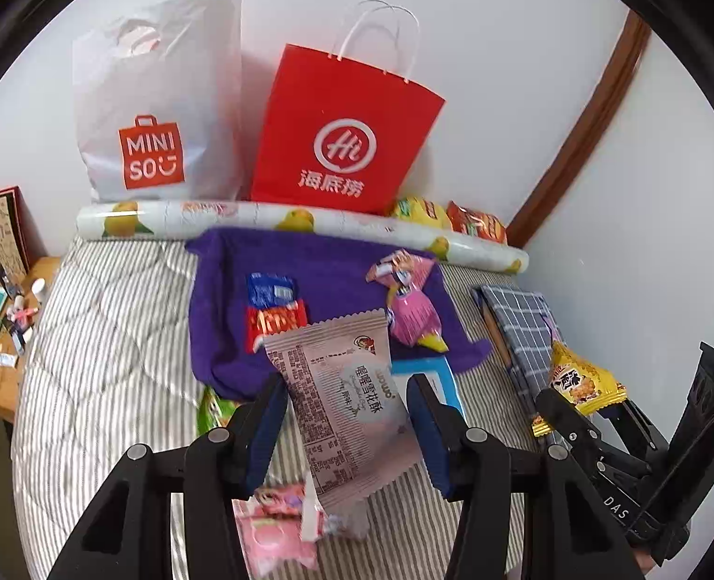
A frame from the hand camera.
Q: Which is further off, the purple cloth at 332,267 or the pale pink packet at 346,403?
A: purple cloth
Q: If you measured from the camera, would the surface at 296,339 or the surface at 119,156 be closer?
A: surface at 296,339
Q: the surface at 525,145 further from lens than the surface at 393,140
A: yes
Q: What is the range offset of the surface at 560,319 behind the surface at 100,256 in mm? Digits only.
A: 345
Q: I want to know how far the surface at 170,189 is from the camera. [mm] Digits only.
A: 301
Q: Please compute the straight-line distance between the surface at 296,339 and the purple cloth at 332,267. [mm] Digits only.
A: 300
